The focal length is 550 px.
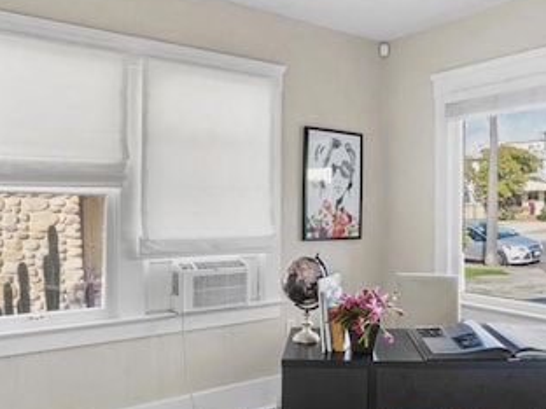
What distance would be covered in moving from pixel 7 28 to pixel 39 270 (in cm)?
123

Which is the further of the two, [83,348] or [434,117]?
[434,117]

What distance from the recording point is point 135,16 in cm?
326

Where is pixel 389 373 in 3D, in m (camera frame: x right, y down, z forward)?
(0.45, 0.65, 2.09)

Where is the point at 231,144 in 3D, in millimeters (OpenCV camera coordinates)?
(-248, -382, 3551)

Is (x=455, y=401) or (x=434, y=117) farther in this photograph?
(x=434, y=117)

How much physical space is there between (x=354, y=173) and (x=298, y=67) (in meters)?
0.88

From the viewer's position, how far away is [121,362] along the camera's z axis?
3.20 metres

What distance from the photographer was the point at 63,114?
3.01 m

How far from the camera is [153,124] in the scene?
3.27 meters

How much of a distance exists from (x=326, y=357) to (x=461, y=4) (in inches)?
98.3

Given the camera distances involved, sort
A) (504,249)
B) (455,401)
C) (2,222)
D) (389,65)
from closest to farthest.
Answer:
(455,401) → (2,222) → (504,249) → (389,65)

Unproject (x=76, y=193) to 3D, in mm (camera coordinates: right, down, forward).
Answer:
(-1042, -61, 3104)

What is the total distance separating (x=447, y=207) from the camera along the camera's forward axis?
3.79m

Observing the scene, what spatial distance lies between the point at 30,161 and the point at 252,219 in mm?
1330

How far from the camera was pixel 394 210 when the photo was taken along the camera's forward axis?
13.8 ft

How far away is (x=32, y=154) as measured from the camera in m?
2.92

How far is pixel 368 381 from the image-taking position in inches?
81.7

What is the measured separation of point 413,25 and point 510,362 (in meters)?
2.62

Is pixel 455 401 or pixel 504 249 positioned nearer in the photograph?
pixel 455 401

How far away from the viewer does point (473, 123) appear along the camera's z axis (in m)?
3.73

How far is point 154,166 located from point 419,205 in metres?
1.90

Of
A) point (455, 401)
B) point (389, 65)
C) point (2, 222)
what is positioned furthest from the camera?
point (389, 65)
